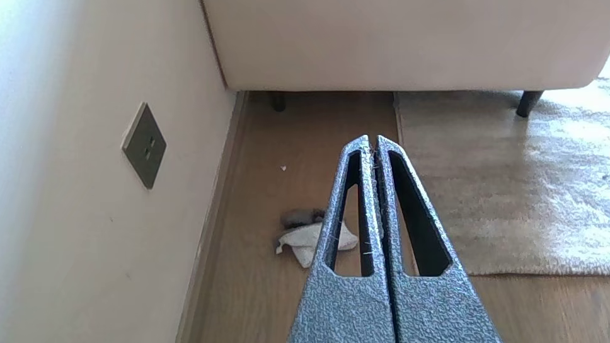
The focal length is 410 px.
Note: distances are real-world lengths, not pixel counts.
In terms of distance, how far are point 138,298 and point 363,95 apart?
795mm

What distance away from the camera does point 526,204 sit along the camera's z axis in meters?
0.880

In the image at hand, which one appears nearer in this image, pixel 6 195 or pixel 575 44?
pixel 6 195

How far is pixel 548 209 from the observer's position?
86.8 centimetres

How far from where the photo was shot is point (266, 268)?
0.841m

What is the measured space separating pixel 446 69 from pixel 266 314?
629 millimetres

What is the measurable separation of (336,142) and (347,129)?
0.056m

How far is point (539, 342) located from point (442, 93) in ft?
2.181

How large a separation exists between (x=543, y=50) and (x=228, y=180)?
0.737 meters

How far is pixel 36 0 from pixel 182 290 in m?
0.483

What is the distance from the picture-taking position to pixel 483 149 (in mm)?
984

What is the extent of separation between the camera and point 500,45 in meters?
0.823

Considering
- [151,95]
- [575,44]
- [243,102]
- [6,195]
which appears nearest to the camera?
[6,195]

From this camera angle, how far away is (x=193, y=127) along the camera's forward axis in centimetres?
76.1

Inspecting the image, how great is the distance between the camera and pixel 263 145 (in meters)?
1.050

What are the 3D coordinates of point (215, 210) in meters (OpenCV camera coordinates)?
(-0.182, 0.080, 0.862)

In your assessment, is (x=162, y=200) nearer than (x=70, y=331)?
No

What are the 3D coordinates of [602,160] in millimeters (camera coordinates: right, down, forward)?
(720, -27, 940)

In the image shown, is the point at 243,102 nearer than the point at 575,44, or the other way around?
the point at 575,44

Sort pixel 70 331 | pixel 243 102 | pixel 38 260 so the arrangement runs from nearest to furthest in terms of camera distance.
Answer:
pixel 38 260, pixel 70 331, pixel 243 102

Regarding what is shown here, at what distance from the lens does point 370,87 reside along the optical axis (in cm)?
93.0

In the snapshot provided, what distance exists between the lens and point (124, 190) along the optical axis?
51.7 centimetres

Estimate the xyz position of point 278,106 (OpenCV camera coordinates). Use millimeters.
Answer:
(-70, -175, 1124)
